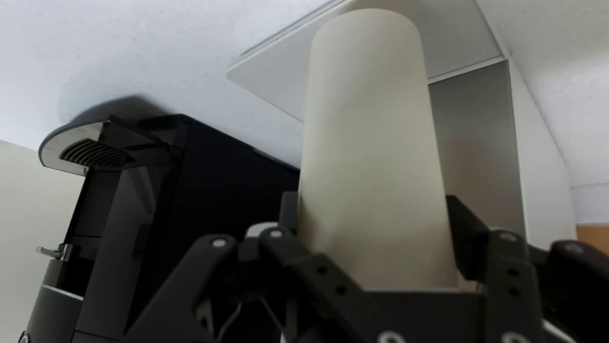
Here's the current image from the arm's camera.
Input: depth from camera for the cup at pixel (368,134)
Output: ~15.0cm
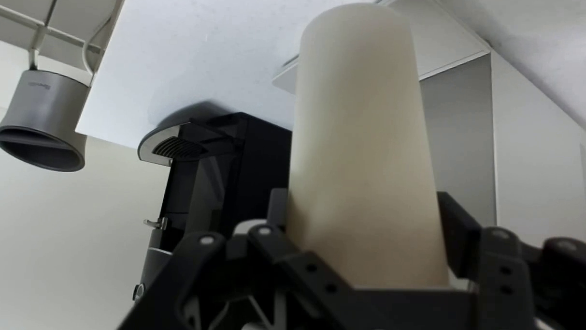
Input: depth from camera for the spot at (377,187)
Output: ~13.5cm
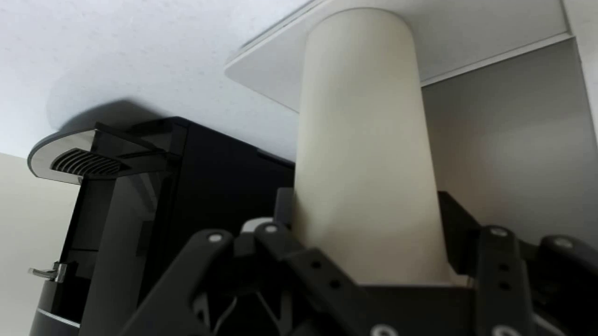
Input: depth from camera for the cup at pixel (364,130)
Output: ~14.8cm
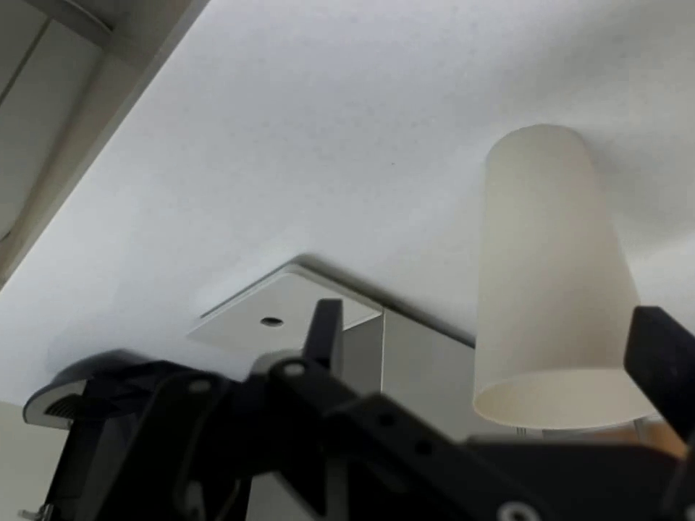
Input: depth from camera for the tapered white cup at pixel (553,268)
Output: ~23.1cm
